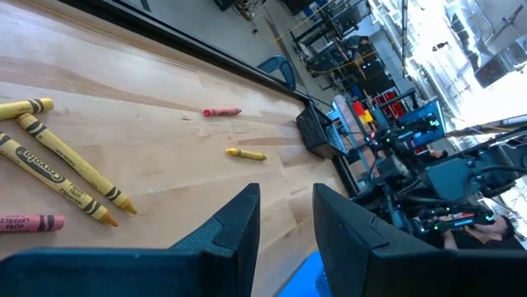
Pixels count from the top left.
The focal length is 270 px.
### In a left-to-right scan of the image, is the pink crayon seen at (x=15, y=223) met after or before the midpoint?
before

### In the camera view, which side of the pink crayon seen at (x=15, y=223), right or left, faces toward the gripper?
right

